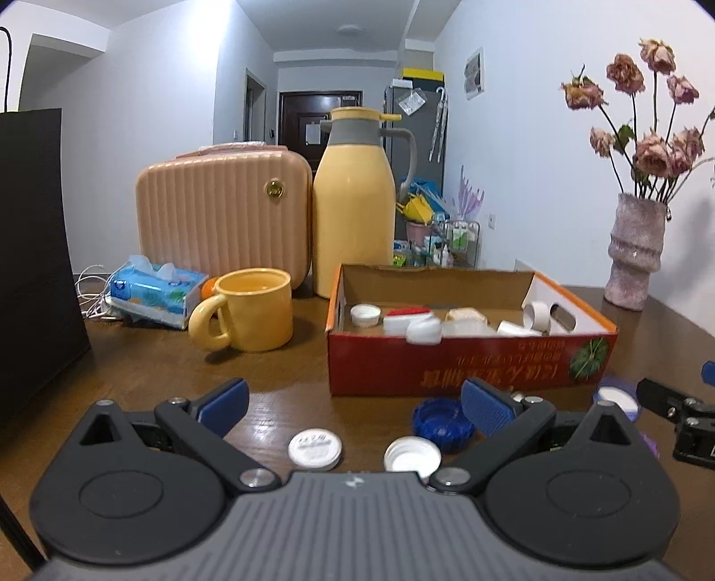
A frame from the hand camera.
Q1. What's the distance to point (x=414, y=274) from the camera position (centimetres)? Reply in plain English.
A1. The camera sees point (x=414, y=274) at a depth of 50.3 cm.

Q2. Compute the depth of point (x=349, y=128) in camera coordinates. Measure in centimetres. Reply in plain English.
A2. The depth of point (x=349, y=128) is 47.3 cm.

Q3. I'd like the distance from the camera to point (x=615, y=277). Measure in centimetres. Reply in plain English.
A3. Point (x=615, y=277) lies at roughly 56.8 cm from the camera.

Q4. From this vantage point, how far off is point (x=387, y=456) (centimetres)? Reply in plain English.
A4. Point (x=387, y=456) is at a depth of 22.7 cm.

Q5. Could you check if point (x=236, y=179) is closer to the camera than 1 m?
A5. yes

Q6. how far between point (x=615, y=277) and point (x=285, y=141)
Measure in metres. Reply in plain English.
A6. Measured point to point, point (x=615, y=277) and point (x=285, y=141) are 4.639 m apart.

